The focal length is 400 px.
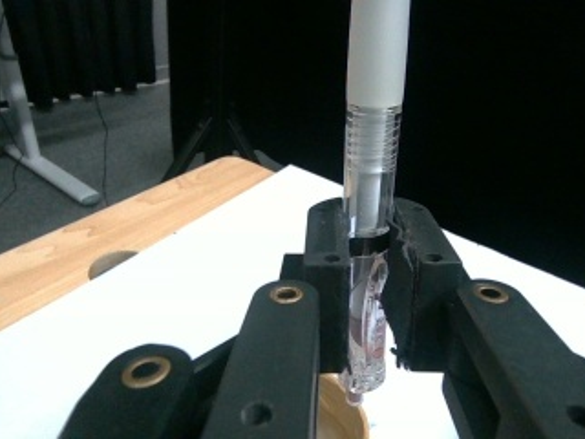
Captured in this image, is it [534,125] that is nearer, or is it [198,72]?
[534,125]

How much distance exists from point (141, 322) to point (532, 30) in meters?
0.702

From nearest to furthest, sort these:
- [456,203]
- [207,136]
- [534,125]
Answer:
[534,125], [456,203], [207,136]

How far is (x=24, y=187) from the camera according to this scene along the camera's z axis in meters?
1.451

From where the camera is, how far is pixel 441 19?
0.701m

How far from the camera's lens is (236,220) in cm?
40.6

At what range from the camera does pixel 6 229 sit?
1.268 m

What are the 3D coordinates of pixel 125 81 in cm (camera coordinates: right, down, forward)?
(-91.1, -75.7, 224.0)

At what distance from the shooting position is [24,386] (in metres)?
0.242

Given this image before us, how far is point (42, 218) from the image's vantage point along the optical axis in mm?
1331

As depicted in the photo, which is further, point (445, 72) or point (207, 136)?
point (207, 136)

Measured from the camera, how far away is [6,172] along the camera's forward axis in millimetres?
1510

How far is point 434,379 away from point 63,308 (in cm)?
26.8

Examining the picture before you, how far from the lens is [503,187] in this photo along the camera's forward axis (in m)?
0.715

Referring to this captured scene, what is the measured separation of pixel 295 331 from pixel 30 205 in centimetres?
157.1

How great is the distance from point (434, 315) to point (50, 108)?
2309 mm

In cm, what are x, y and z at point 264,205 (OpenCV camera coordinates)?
(-3.0, -1.5, 43.3)
